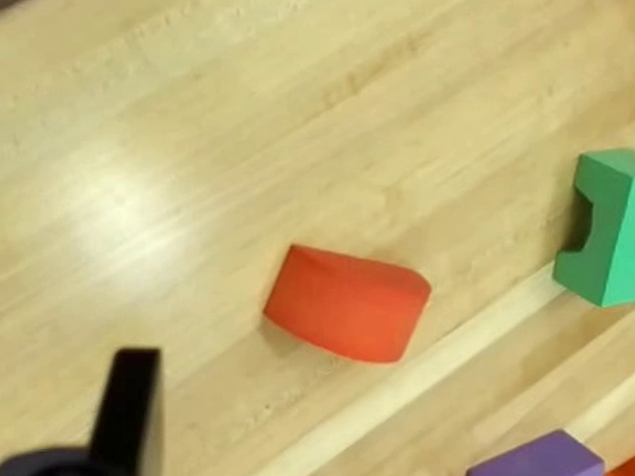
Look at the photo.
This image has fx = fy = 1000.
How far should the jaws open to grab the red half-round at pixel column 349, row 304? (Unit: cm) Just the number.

4.6

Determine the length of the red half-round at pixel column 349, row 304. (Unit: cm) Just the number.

6.8

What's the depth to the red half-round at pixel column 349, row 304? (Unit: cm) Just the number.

43.6

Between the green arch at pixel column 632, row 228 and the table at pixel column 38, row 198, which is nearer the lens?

table

